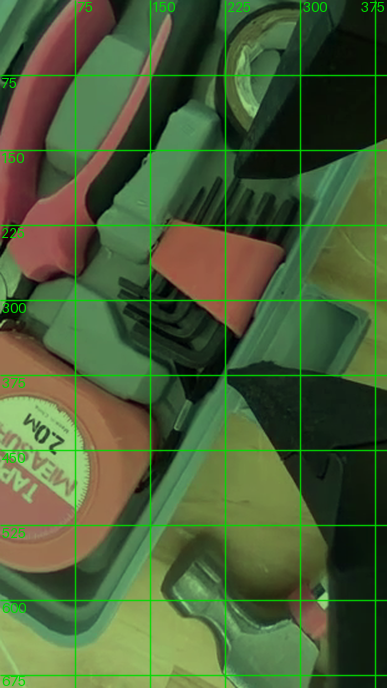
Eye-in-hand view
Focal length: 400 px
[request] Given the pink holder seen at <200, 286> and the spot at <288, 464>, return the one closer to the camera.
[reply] spot at <288, 464>
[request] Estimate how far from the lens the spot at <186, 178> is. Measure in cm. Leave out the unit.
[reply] 11.7
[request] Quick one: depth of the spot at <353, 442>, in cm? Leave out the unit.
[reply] 6.1
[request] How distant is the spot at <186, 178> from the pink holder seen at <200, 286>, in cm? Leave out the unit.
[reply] 3.4
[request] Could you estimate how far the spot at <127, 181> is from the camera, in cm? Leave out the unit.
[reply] 11.8
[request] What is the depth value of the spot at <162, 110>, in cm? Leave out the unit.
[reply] 11.6
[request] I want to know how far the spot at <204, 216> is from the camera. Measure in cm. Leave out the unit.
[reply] 11.9
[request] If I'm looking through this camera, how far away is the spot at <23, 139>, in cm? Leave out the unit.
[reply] 12.2
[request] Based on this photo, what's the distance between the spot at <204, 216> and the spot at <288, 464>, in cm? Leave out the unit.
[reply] 7.6
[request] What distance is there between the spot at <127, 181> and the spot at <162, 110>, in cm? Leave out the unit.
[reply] 2.4
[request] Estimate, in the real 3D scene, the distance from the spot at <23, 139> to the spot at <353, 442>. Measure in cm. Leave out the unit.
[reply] 12.7
